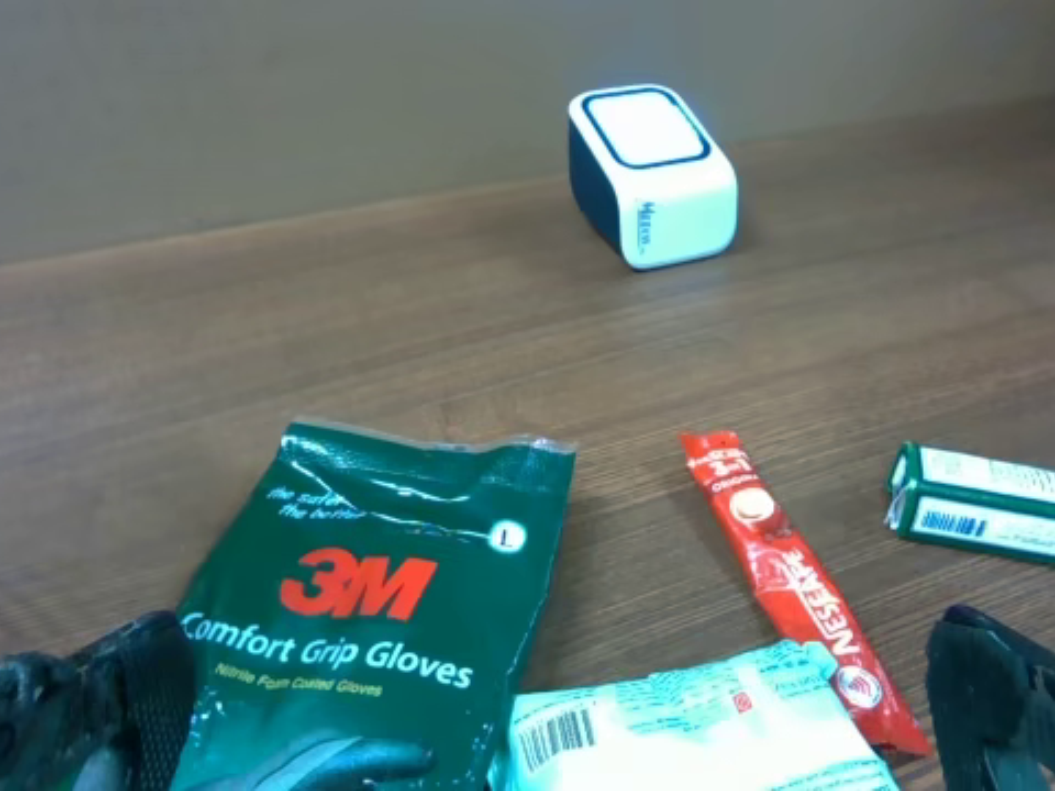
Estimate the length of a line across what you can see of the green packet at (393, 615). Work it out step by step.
Physical span ≈ 13.2 cm
Endpoints: (183, 602), (534, 625)
Apparent span = √((534 - 183)² + (625 - 602)²) = 352 px
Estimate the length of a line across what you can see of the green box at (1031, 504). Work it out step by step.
Physical span ≈ 3.6 cm
Endpoints: (1022, 556), (1039, 468)
Apparent span = √((1039 - 1022)² + (556 - 468)²) = 90 px
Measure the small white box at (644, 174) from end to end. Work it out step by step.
Physical span ≈ 11.2 cm
Endpoints: (572, 189), (725, 159)
Apparent span = √((725 - 572)² + (189 - 159)²) = 156 px
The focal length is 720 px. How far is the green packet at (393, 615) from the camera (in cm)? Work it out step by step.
Depth = focal length × physical span / apparent span = 720 × 13.2 / 352 = 27.0 cm
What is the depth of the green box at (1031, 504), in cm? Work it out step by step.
Depth = focal length × physical span / apparent span = 720 × 3.6 / 90 = 28.8 cm
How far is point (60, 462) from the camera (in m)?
0.349
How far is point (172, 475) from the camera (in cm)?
33.9
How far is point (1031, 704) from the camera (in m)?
0.072
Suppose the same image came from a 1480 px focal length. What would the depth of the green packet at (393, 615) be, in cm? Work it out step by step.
Depth = focal length × physical span / apparent span = 1480 × 13.2 / 352 = 55.5 cm
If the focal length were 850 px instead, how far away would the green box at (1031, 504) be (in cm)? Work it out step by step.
Depth = focal length × physical span / apparent span = 850 × 3.6 / 90 = 34.0 cm
